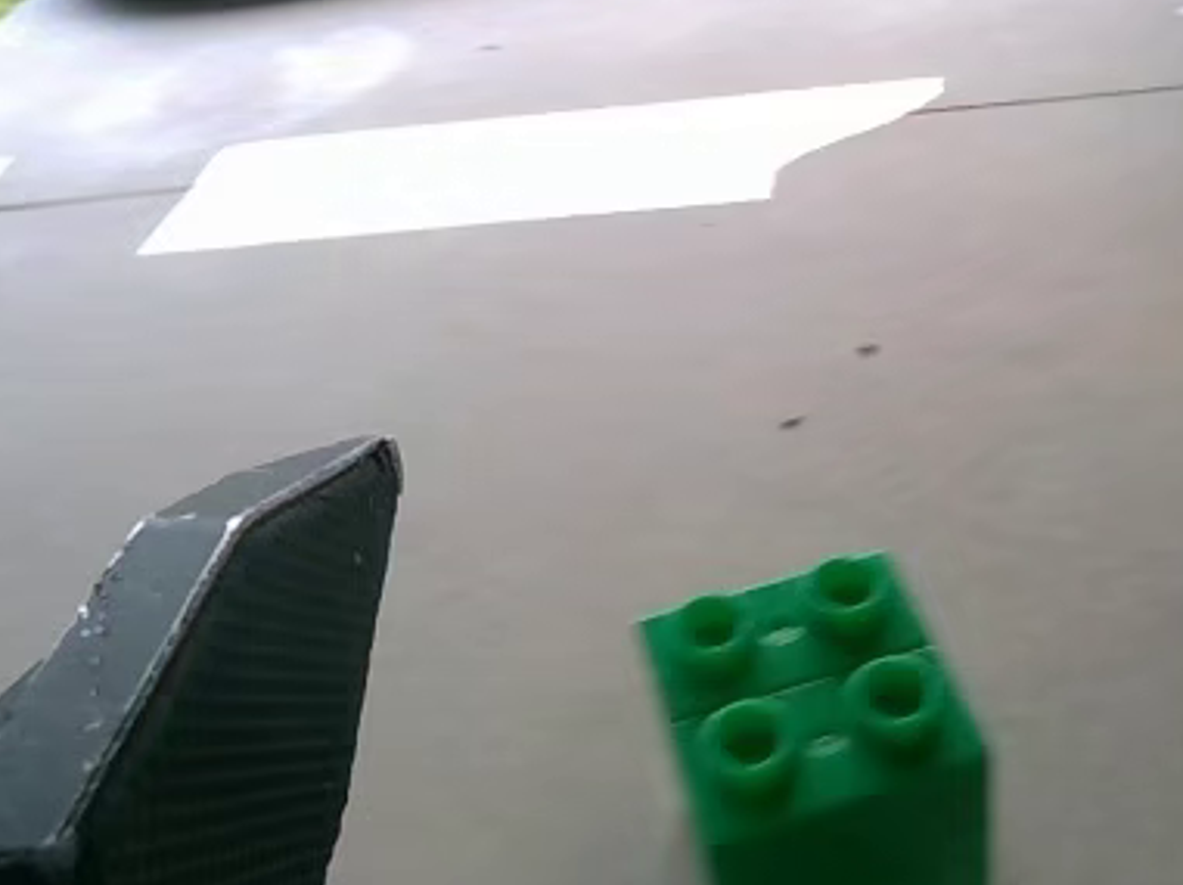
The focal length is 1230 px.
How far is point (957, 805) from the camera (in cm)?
12.3
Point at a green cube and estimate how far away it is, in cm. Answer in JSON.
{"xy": [833, 762], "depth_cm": 12.0}
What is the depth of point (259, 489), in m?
0.083
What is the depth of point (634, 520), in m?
0.201
